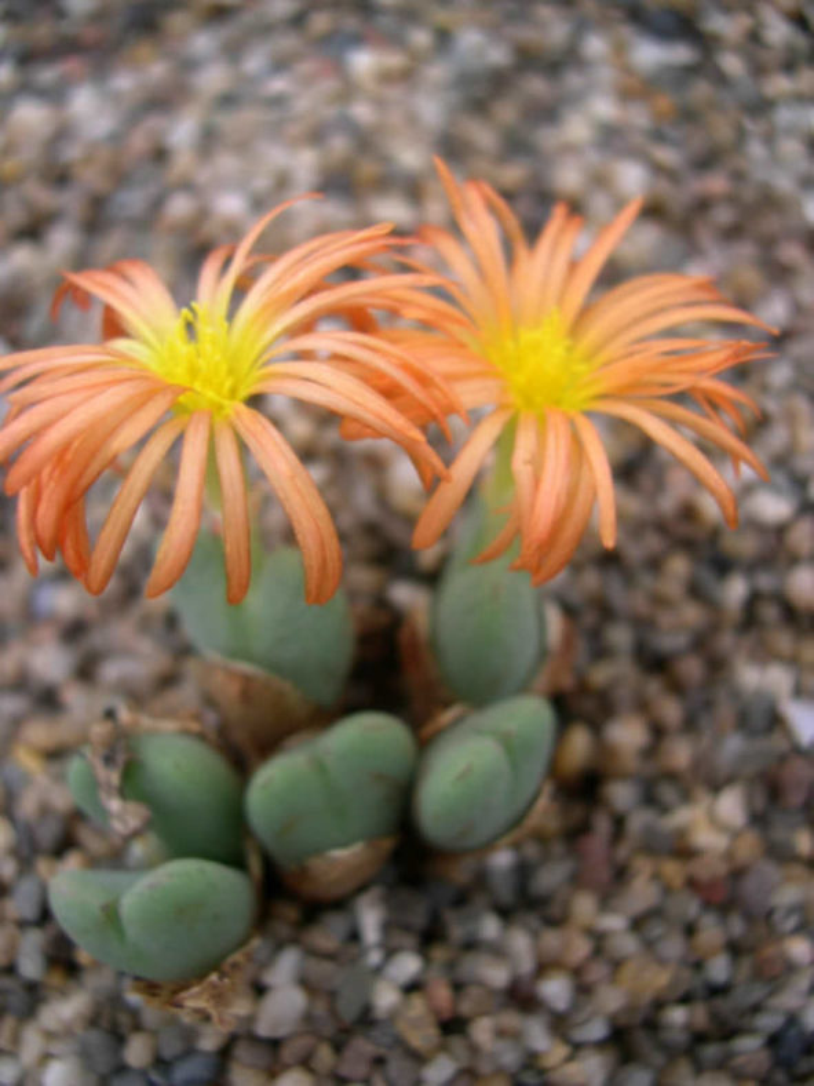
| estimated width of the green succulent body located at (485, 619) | 0.8 cm |
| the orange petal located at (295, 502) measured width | 0.2 cm |
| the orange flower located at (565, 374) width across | 3.1 cm |
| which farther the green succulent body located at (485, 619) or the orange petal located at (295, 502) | The green succulent body |
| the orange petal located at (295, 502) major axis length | 1.2 cm |
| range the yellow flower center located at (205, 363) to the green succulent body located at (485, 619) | 2.8 cm |
